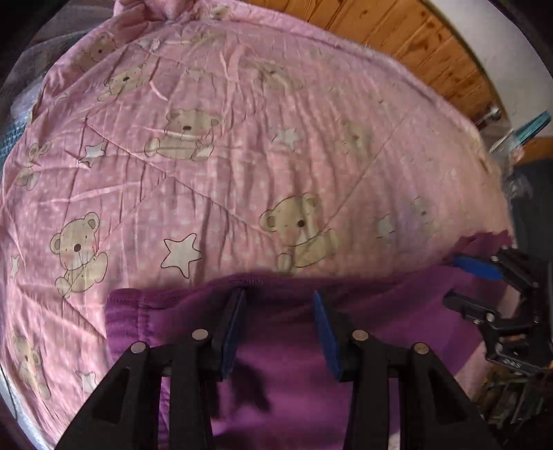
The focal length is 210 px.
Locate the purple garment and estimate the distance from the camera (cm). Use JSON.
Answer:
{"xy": [294, 353], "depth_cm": 11.4}

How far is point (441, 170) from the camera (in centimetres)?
28.5

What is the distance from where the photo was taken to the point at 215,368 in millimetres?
63

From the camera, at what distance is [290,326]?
0.129m

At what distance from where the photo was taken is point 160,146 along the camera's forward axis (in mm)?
143

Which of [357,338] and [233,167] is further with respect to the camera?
[233,167]

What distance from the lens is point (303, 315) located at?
13.7 centimetres

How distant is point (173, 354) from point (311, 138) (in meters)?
0.204

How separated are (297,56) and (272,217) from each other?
0.865 feet

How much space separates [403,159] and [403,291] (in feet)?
0.619

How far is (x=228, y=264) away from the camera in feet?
0.464

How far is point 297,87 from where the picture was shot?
205 millimetres

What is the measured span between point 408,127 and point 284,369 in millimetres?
379

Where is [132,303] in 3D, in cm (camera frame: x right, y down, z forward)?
(-9.4, 4.2, 10.7)

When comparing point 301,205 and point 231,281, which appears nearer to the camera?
point 231,281

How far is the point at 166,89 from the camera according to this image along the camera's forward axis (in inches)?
6.05

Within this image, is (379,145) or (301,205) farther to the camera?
(379,145)

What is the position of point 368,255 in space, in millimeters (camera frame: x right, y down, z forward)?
(82, 16, 180)
